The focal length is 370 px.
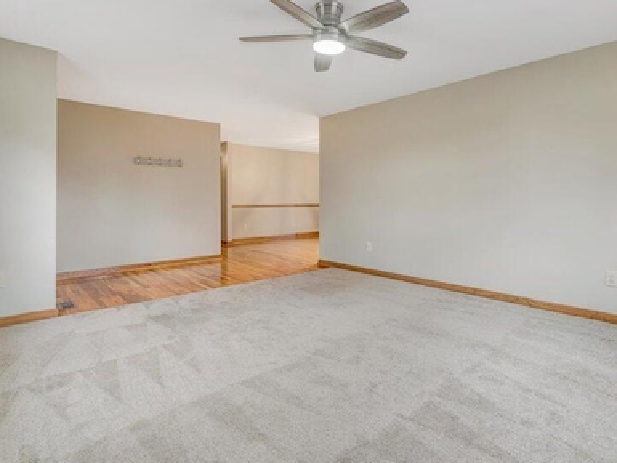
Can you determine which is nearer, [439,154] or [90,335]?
[90,335]

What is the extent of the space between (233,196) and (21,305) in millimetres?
4814

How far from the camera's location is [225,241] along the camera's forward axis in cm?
795

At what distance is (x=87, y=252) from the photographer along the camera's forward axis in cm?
535

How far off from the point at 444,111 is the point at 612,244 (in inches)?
83.7

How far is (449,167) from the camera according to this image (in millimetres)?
3870

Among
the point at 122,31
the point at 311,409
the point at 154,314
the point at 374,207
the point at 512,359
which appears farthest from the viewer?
the point at 374,207

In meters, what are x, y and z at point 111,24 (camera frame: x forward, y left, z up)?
(2.81, 1.39, 1.51)

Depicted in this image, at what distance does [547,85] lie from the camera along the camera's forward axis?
2.97m

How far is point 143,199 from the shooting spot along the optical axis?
571 centimetres

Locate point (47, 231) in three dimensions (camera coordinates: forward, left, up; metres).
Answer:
(3.48, 2.14, 0.03)

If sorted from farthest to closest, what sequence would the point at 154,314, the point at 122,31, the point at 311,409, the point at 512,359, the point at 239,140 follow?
1. the point at 239,140
2. the point at 154,314
3. the point at 122,31
4. the point at 512,359
5. the point at 311,409

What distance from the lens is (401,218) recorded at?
4.49 meters

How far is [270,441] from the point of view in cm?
167

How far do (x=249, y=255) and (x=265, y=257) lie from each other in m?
0.35

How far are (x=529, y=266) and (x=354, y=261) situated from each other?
240 centimetres

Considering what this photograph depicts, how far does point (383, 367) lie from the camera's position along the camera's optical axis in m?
2.26

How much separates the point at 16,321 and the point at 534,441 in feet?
12.4

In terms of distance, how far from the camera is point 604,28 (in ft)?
7.64

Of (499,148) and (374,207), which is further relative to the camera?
(374,207)

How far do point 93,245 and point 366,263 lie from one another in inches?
143

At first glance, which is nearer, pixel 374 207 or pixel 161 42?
pixel 161 42

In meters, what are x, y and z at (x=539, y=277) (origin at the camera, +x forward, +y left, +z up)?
(3.16, -2.16, -0.43)
